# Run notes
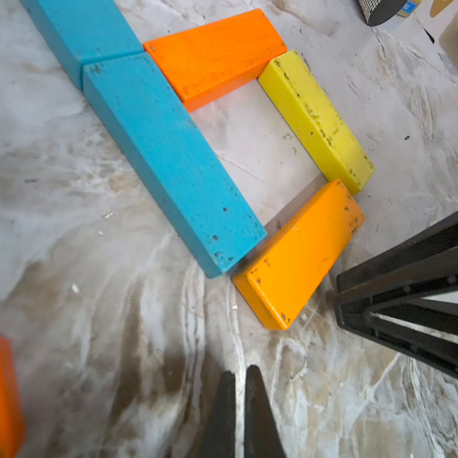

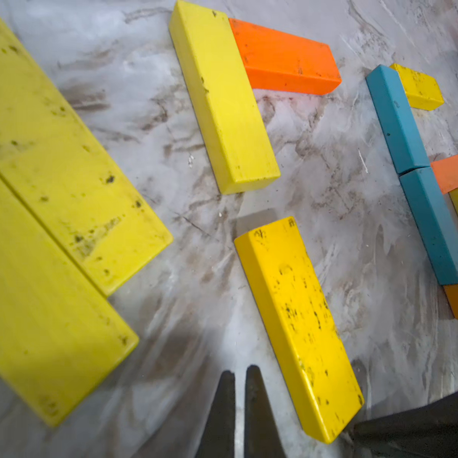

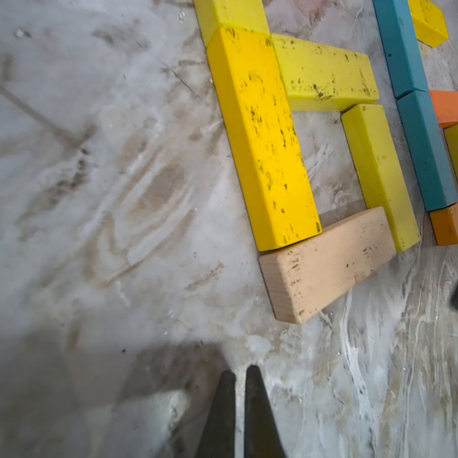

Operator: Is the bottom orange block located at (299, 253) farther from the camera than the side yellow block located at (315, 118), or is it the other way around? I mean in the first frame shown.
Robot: The side yellow block
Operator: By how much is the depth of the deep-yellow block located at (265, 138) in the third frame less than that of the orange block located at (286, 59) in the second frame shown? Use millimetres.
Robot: 46 mm
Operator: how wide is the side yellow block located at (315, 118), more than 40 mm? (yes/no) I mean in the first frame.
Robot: No
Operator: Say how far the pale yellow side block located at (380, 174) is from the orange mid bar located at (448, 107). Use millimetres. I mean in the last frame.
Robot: 159 mm
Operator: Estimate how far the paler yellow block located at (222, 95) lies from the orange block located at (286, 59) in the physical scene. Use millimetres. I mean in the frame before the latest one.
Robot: 63 mm
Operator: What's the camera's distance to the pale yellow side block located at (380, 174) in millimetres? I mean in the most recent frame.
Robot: 157 mm
